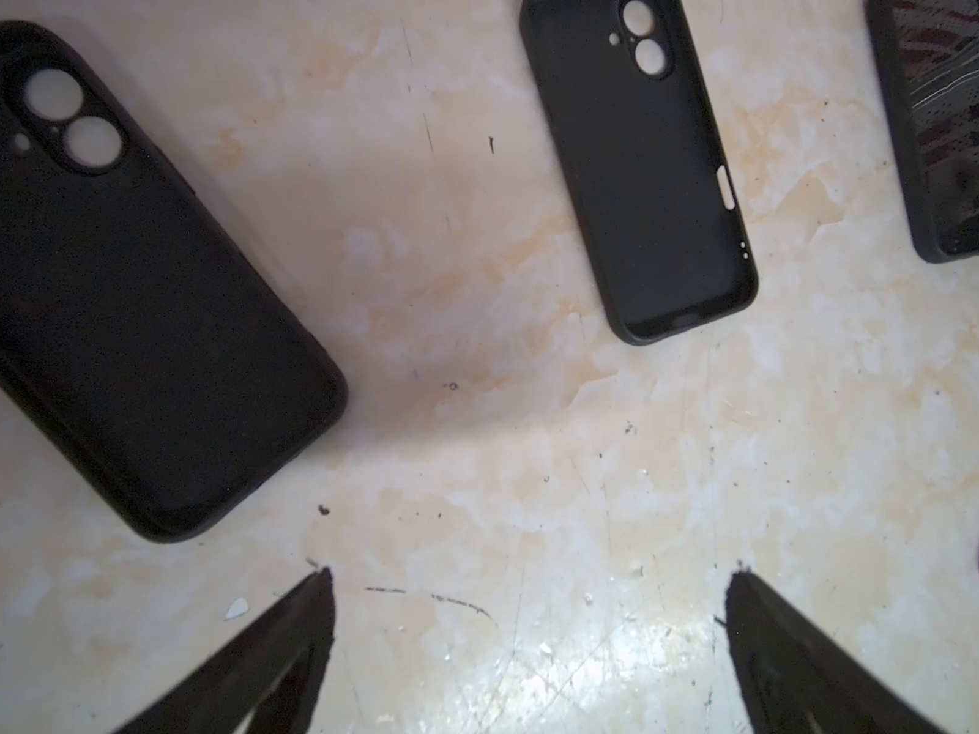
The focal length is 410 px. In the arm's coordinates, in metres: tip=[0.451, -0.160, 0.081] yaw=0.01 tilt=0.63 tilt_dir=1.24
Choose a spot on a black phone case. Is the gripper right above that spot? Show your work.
Black phone case: at (103, 299)
Spot straight below the gripper: (484, 524)
Error right in the picture ≈ -0.126 m
Error up in the picture ≈ 0.075 m
Picture right, in the arm's axes = (cos(yaw), sin(yaw)) = (cos(0.01), sin(0.01)) = (1.000, 0.010)
Picture up, in the arm's axes = (-sin(yaw), cos(yaw)) = (-0.010, 1.000)
Move = error right × picture right + error up × picture up = -0.126 × (1.000, 0.010) + 0.075 × (-0.010, 1.000) = (-0.127, 0.074) m
New position = tip + move = (0.451, -0.160) + (-0.127, 0.074) = (0.324, -0.086) m
Length of the move = √((-0.127)² + 0.074²) = 0.147 m
Lined up (within 0.02 m)? 0.147 ≥ 0.02, so no
